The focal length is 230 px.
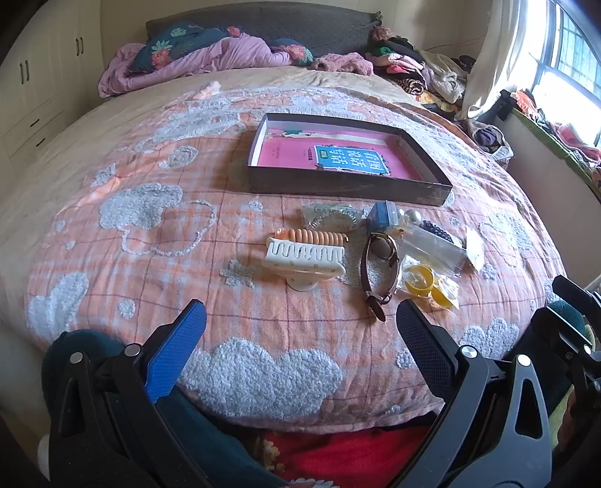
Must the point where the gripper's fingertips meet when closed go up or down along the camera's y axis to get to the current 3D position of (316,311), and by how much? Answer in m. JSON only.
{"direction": "down", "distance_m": 0.032}

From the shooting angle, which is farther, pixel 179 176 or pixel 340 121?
pixel 340 121

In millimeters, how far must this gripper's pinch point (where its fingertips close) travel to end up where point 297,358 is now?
87

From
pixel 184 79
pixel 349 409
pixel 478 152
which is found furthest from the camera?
pixel 184 79

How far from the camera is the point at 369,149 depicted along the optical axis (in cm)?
41.2

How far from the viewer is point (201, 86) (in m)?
0.65

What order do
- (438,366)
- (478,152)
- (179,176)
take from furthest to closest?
(478,152) > (179,176) > (438,366)

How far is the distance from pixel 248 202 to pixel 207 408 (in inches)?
9.51

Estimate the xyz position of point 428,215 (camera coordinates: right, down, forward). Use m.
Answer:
(0.190, -0.036, 0.305)

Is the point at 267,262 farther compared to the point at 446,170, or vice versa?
the point at 446,170

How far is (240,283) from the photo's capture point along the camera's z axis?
0.705 feet

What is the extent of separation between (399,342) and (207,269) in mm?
204

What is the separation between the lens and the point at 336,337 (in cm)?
19.4

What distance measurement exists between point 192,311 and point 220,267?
0.435ft

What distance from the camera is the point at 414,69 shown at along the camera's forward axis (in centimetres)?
120.8

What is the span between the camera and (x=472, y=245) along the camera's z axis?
0.826 feet

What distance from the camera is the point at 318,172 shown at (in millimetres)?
276

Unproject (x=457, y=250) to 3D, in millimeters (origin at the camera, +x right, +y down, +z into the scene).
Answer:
(194, 14, 237)

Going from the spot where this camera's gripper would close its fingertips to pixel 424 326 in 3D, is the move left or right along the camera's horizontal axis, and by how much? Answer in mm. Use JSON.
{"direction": "right", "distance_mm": 53}

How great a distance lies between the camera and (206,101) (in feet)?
1.86

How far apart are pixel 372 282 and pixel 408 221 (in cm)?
9.5

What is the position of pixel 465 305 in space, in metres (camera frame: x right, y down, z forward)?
(0.195, 0.078, 0.213)

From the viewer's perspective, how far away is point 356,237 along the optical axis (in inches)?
10.60

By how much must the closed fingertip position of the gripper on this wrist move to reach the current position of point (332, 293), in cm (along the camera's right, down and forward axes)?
(3.2, 1.8, 8.8)

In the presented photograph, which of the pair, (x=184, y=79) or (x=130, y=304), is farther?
(x=184, y=79)

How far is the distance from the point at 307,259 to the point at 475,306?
8.52 inches

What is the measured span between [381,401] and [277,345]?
12.2 centimetres
